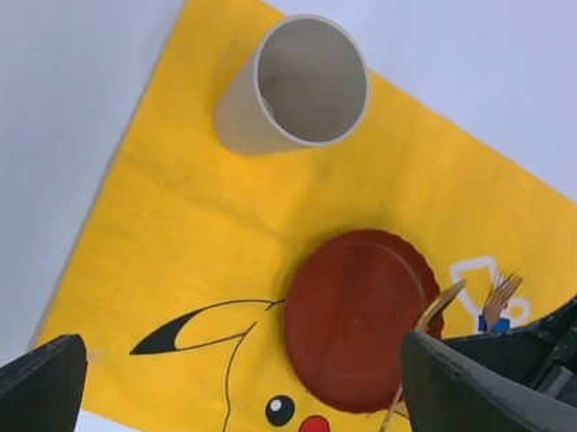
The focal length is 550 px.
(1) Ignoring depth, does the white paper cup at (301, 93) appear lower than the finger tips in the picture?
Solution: no
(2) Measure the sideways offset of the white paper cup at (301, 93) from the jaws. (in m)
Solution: right: 0.047
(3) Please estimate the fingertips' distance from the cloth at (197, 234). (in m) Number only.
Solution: 0.328
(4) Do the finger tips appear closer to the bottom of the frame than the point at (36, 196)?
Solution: yes
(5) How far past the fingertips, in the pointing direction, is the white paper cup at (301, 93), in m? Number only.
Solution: 0.317
